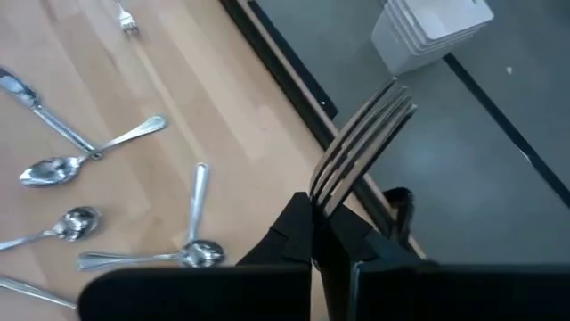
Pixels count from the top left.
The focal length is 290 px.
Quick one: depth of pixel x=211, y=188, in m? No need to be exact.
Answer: 0.40m
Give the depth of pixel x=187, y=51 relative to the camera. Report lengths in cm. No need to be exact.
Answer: 45cm
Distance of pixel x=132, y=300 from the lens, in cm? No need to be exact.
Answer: 3cm
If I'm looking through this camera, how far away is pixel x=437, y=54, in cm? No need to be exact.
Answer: 144cm
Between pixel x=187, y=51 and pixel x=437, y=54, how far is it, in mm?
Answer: 1402mm
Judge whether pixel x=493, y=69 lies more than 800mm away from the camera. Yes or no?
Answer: yes
